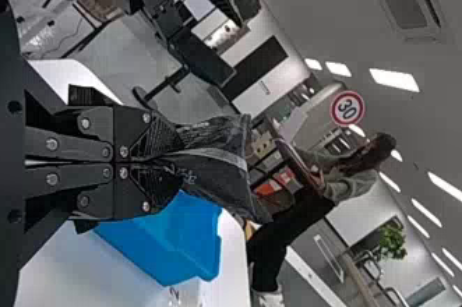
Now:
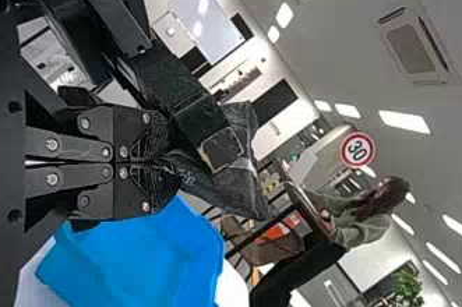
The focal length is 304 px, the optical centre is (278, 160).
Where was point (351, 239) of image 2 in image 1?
[339, 192]
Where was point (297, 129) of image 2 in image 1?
[288, 88]
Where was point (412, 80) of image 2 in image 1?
[403, 36]
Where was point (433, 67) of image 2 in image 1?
[425, 23]
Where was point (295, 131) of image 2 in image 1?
[285, 91]
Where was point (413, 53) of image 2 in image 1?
[406, 8]
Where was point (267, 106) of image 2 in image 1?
[256, 65]
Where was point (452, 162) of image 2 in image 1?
[439, 120]
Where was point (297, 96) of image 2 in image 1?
[288, 55]
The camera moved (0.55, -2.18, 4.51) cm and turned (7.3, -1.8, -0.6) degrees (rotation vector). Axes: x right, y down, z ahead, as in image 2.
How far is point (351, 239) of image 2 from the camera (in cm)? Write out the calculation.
Match in image 1: (339, 192)
Lens distortion: small
Without the rotation = (339, 192) rotated by (-7.3, 1.8, 0.6) degrees = (350, 233)
Shift in y = 233 - 239 = -6 px, too small to triangulate
Estimated depth ≈ 204.0 cm
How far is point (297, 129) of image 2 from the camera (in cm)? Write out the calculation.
Match in image 1: (288, 88)
Lens distortion: small
Without the rotation = (288, 88) rotated by (-7.3, 1.8, 0.6) degrees = (298, 128)
Shift in x = 298 - 297 = 1 px, too small to triangulate
Estimated depth ≈ 678.4 cm
